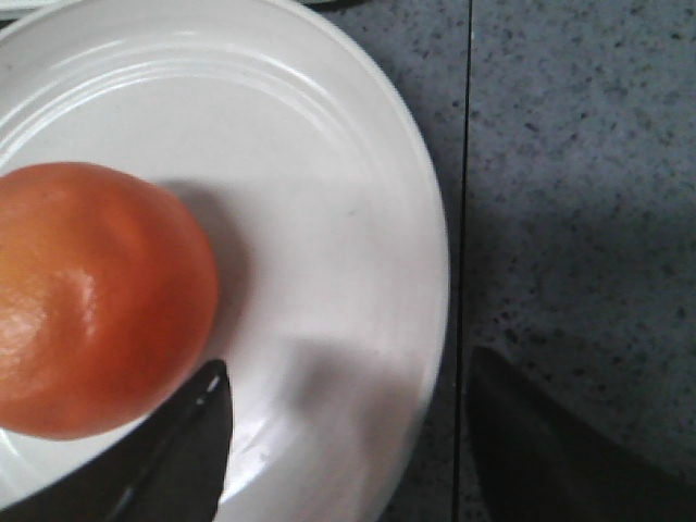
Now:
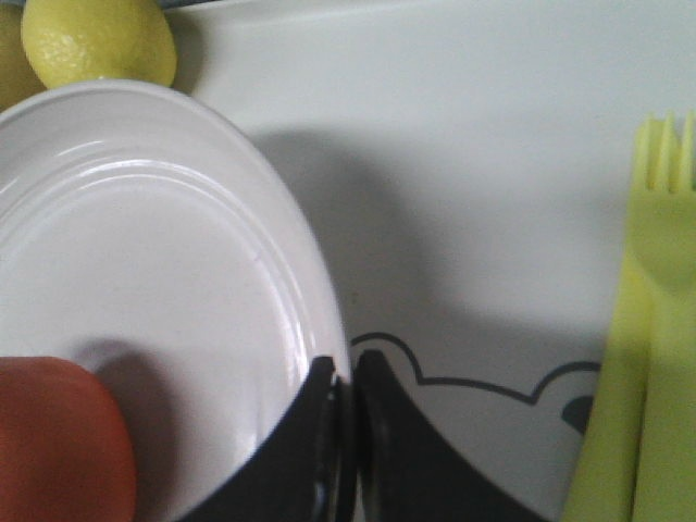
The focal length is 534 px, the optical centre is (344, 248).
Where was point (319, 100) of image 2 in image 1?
out of view
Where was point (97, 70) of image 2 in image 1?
out of view
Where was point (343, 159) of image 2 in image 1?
out of view
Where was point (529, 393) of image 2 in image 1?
out of view
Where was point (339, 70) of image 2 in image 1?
out of view
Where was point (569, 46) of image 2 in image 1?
out of view
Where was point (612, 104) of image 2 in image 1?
out of view
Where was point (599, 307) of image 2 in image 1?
out of view
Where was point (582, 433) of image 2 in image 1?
out of view
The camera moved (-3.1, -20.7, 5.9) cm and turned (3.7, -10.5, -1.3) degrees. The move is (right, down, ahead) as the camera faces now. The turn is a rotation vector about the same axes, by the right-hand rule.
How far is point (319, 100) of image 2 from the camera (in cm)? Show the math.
Match in image 1: out of view, so can't triangulate
Depth by eye ≈ 23.8 cm
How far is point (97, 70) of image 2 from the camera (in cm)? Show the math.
Match in image 1: out of view, so can't triangulate
Depth by eye ≈ 23.1 cm
